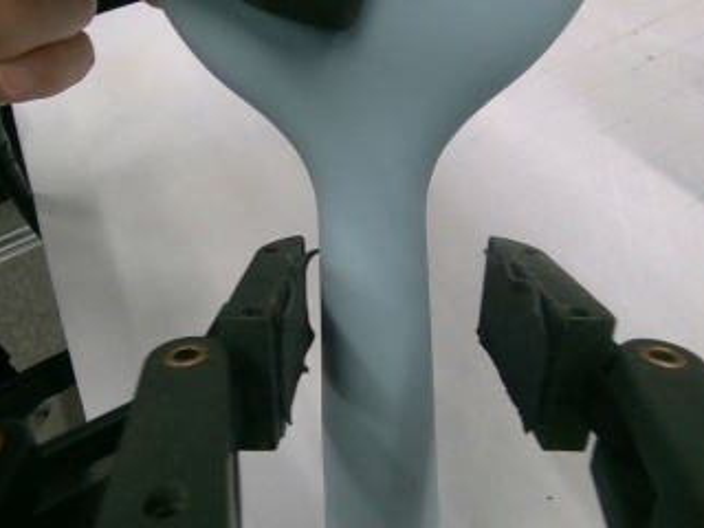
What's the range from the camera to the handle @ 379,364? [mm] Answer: It's 97 mm away.
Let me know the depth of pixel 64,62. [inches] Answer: The camera is 5.3 in from pixel 64,62.
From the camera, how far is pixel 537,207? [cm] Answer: Roughly 22.8 cm from the viewpoint.
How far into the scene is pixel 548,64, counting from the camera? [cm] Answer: Its depth is about 29.6 cm.
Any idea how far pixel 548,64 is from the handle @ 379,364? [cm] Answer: Best guess: 27.2 cm.
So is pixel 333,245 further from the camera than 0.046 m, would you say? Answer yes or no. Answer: yes
